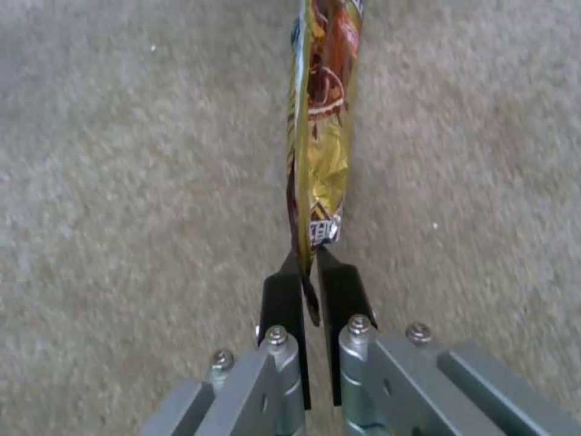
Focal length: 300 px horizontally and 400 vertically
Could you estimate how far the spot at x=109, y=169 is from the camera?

7.1 inches

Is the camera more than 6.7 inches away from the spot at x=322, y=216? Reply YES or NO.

NO

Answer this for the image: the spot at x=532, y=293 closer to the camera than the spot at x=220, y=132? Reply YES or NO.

YES

